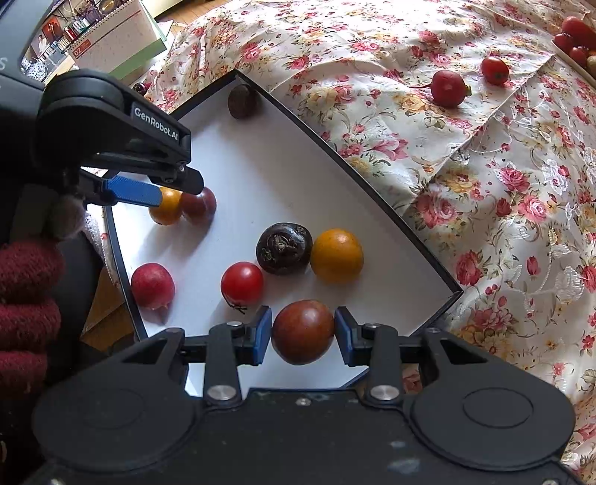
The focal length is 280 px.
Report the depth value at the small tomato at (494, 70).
19.8 centimetres
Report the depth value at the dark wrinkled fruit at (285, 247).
19.9 centimetres
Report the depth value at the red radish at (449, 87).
19.4 centimetres
